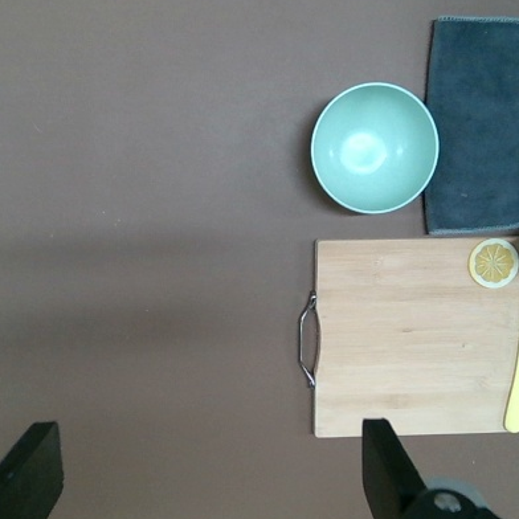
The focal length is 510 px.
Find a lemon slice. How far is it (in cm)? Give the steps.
Pixel: (495, 260)
Edge pixels: (469, 263), (518, 263)
Size in pixels = 518 − 469 = 49 px
Physical size ≈ 5.7 cm
Depth = focal length × physical size / size in pixels = 510 × 5.7 / 49 = 59.3 cm
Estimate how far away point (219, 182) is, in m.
0.57
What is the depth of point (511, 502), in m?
0.63
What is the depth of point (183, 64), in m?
0.56
